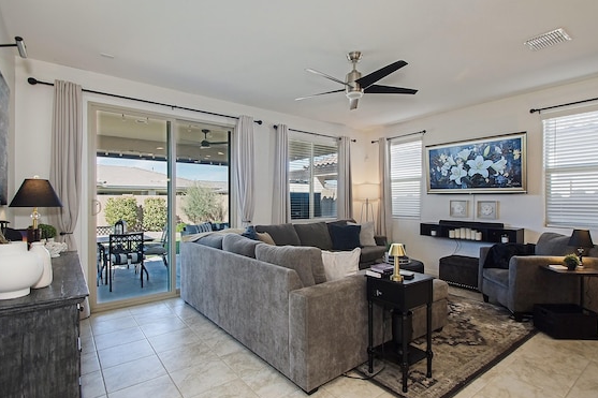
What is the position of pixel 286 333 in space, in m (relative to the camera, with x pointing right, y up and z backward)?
(-0.09, -0.97, -2.29)

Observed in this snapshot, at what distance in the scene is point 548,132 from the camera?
13.9 feet

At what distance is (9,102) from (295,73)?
2.72 m

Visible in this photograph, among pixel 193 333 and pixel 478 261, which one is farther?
pixel 478 261

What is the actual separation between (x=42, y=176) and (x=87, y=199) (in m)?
0.48

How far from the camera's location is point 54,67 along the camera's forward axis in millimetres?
3636

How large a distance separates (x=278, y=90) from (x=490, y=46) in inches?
99.0

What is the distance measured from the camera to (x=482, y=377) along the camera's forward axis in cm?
230

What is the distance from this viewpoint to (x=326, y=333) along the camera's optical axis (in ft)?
7.21

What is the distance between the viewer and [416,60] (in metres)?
3.37

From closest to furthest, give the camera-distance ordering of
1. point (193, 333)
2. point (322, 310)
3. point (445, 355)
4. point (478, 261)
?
point (322, 310) → point (445, 355) → point (193, 333) → point (478, 261)

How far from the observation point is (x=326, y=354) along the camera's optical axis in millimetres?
2201

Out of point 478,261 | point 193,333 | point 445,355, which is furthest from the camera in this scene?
point 478,261

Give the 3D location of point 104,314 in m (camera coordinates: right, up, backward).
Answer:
(-2.28, -1.37, -3.81)

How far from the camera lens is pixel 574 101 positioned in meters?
3.96

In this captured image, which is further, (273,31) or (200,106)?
(200,106)

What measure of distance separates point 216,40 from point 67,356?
2737 mm

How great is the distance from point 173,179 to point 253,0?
2749 millimetres

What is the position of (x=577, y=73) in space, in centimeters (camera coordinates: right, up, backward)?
(332, 150, -366)

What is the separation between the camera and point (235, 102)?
4.94 meters

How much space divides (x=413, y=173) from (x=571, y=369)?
13.3 ft

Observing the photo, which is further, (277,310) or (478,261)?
(478,261)

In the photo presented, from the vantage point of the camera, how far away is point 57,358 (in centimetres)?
145
